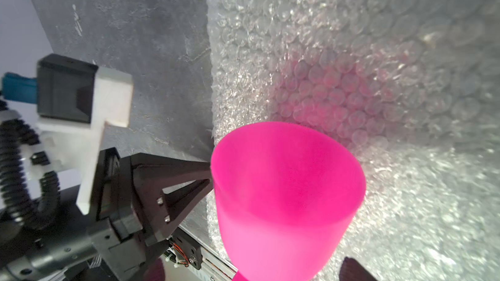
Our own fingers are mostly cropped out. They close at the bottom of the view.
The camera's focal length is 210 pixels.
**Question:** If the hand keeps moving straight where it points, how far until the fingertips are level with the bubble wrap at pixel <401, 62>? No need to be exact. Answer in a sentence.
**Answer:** Along where the gripper points, the separation between its tips and the bubble wrap at pixel <401, 62> is 5 centimetres.

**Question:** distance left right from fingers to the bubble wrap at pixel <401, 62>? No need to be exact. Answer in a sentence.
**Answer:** The lateral shift required before the jaws line up with the bubble wrap at pixel <401, 62> is 7 centimetres right.

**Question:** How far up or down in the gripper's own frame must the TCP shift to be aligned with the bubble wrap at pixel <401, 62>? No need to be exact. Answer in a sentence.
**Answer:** For the arm to point straight at the bubble wrap at pixel <401, 62>, its up/down shift in the gripper's frame is 8 centimetres up.

